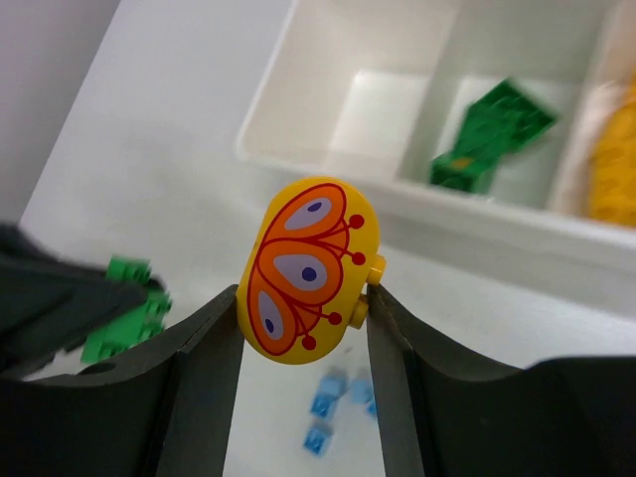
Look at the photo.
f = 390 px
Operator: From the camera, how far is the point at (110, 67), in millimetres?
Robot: 547
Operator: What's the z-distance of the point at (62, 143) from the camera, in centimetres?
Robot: 55.2
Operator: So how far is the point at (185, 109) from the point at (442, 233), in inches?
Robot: 13.0
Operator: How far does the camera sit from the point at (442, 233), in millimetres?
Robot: 285
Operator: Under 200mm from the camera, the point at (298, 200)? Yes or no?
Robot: Yes
